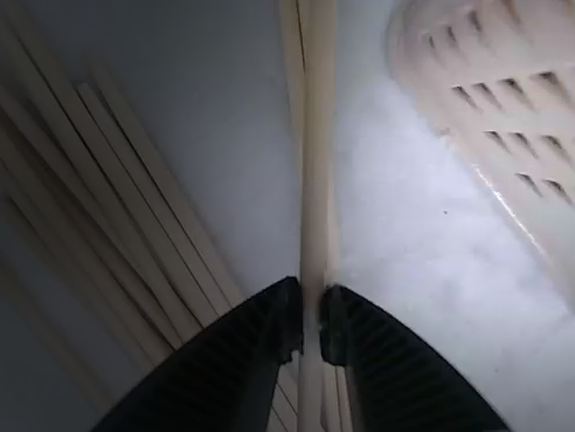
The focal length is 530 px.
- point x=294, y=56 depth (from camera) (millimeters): 159
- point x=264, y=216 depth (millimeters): 173
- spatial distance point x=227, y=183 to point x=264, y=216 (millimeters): 16
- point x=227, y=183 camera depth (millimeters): 171
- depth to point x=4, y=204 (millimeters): 171
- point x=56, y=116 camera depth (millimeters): 165
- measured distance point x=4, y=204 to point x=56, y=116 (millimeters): 32
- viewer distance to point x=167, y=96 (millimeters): 164
